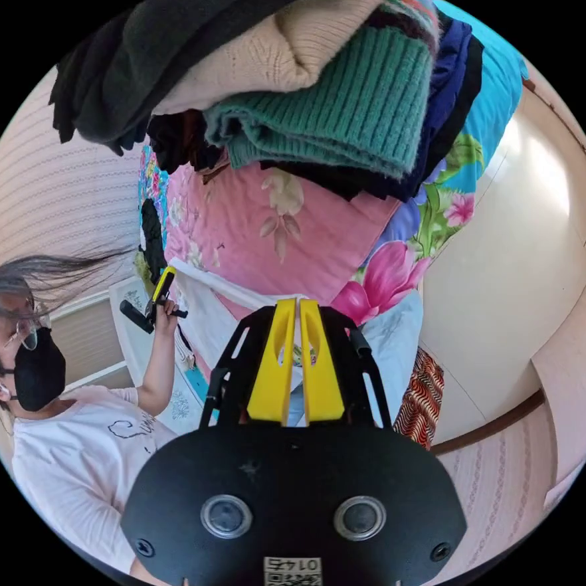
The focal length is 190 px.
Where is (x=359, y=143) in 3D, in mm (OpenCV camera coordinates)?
(44, -101, 97)

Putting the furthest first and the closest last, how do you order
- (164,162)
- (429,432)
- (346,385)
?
(429,432) > (164,162) > (346,385)

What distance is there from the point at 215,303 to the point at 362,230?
20.59 inches

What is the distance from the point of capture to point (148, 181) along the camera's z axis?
0.939m

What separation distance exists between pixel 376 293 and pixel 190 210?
25.19 inches

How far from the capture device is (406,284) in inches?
10.87

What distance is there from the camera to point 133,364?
4.184 ft

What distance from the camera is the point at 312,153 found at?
0.437ft

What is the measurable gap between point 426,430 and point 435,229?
2.388ft

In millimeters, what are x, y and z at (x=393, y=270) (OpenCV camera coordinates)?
(154, -36, 260)

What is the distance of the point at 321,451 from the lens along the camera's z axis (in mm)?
41

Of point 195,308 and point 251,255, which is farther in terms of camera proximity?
point 195,308

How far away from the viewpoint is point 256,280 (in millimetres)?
416

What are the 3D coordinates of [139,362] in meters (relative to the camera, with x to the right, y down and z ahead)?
(-1.439, 0.632, 1.314)

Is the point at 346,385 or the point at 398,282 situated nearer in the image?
the point at 346,385

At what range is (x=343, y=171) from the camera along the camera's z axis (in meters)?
0.168

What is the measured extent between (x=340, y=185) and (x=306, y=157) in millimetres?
62

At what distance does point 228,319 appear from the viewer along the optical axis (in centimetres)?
57.3

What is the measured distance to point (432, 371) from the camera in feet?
2.237

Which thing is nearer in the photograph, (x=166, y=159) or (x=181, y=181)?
(x=166, y=159)

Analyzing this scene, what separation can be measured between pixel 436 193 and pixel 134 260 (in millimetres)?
1942

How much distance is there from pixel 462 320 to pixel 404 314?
351 mm

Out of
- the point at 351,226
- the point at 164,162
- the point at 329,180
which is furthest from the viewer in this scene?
the point at 164,162
